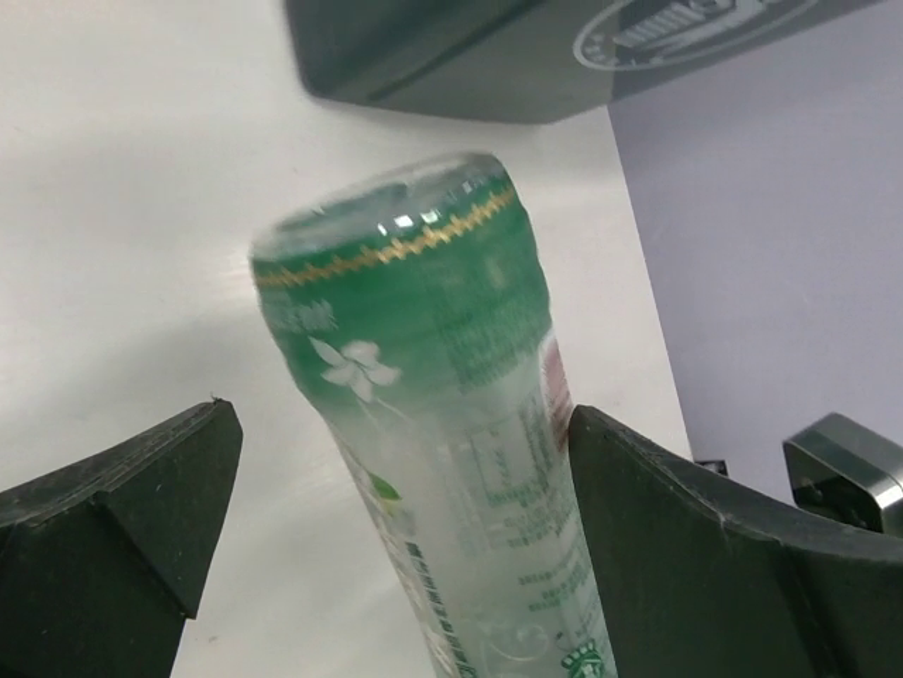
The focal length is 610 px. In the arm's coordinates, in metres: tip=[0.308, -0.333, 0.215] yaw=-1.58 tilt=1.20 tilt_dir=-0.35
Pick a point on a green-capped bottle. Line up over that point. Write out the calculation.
Green-capped bottle: at (401, 278)
Spot straight below the gripper: (400, 414)
Error right in the image: about -0.026 m
Error up in the image: about 0.021 m
Image right, in the arm's axes = (cos(yaw), sin(yaw)) = (cos(-1.58), sin(-1.58)) = (-0.009, -1.000)
Image up, in the arm's axes = (-sin(yaw), cos(yaw)) = (1.000, -0.009)
Move = error right * image right + error up * image up = -0.026 * (-0.009, -1.000) + 0.021 * (1.000, -0.009) = (0.021, 0.026) m
New position = tip + move = (0.308, -0.333) + (0.021, 0.026) = (0.329, -0.307) m
Distance to move = sqrt(0.021^2 + 0.026^2) = 0.033 m
Lined up before moving (within 0.02 m)? 0.033 >= 0.02, so no
